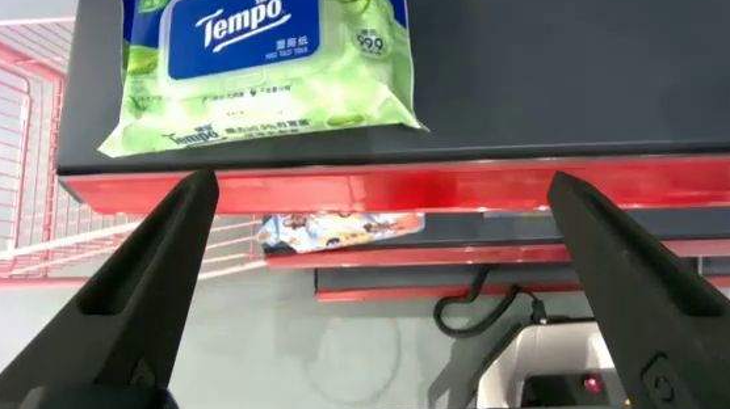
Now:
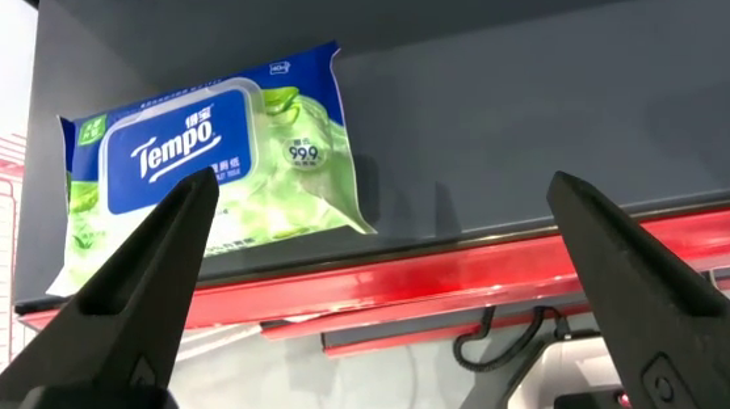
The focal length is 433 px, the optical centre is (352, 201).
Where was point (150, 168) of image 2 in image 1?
[214, 38]
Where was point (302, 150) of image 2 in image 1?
[368, 40]
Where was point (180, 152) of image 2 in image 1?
[247, 26]
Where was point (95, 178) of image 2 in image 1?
[155, 45]
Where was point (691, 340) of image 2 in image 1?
on the gripper
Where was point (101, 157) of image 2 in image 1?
[163, 25]
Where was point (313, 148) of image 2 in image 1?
[378, 40]
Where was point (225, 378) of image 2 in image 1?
[211, 310]
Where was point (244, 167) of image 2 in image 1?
[312, 46]
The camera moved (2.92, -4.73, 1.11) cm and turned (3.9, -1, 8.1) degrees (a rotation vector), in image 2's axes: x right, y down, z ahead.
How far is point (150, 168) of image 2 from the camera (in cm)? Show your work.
Same point in image 1: (214, 38)
Lens distortion: small
With the camera's turn undone = (214, 38) rotated by (-3.9, 1, -8.1) degrees = (206, 91)
Disparity in y = 91 - 168 = -77 px
Pixels from centre = 91 - 201 = -110 px
Depth = (focal length * move down - pixels from centre * move ahead) / disparity = (433 * (-4.73) - (-110) * 1.11) / (-77) = (-2048.09 - (-122.1)) / (-77) = -1925.99 / (-77) = 25.0 cm
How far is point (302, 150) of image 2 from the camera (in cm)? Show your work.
Same point in image 1: (368, 40)
Lens distortion: small
With the camera's turn undone = (368, 40) rotated by (-3.9, 1, -8.1) degrees = (355, 71)
Disparity in y = 71 - 150 = -79 px
Pixels from centre = 71 - 201 = -130 px
Depth = (focal length * move down - pixels from centre * move ahead) / disparity = (433 * (-4.73) - (-130) * 1.11) / (-79) = (-2048.09 - (-144.3)) / (-79) = -1903.79 / (-79) = 24.1 cm
